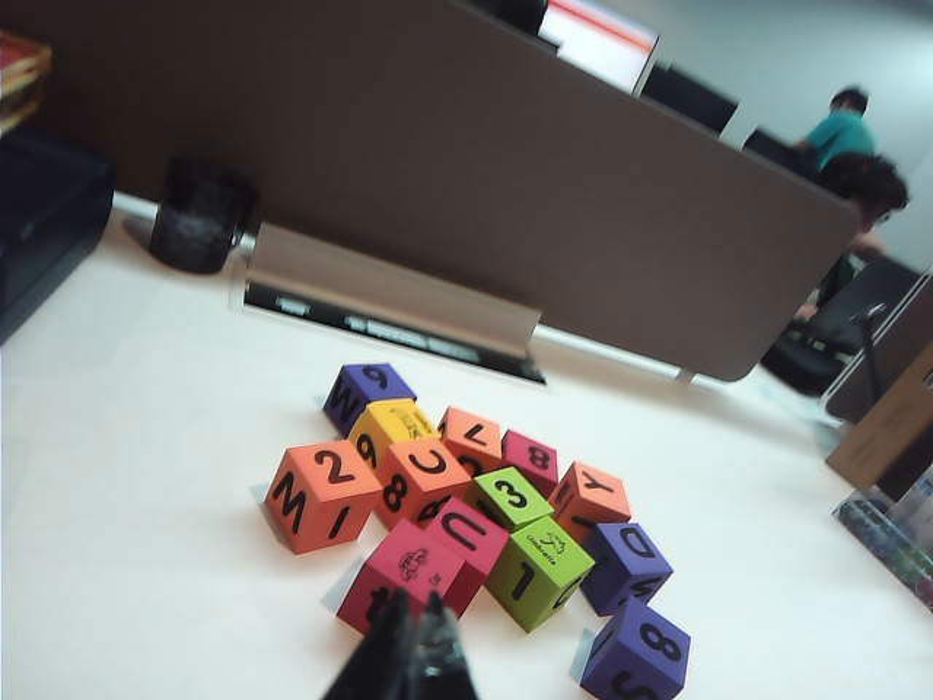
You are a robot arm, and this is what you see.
> To slide the purple block at (630, 568) away from the orange cube at (322, 496), which way should I push it, right or left, from the camera's view?
right
> Which way should I push the lime-green block at (540, 569) to get it closer to the orange cube at (322, 496): right or left, from the camera's view?
left
> Ignoring the half of the frame that the purple block at (630, 568) is in, which half remains to look at, left or right?
left
